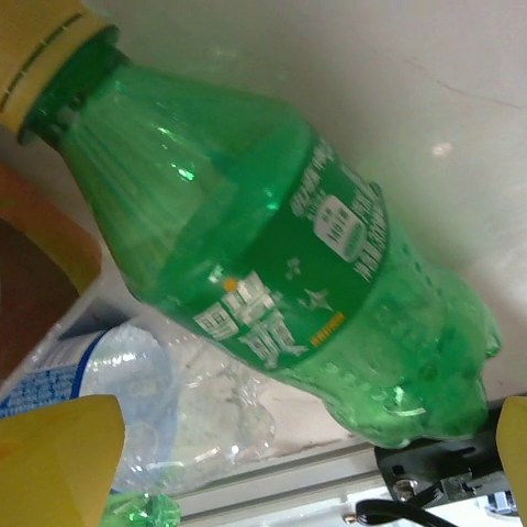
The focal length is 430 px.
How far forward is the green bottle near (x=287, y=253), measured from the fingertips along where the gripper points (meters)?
0.012
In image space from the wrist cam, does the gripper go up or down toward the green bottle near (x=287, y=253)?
up
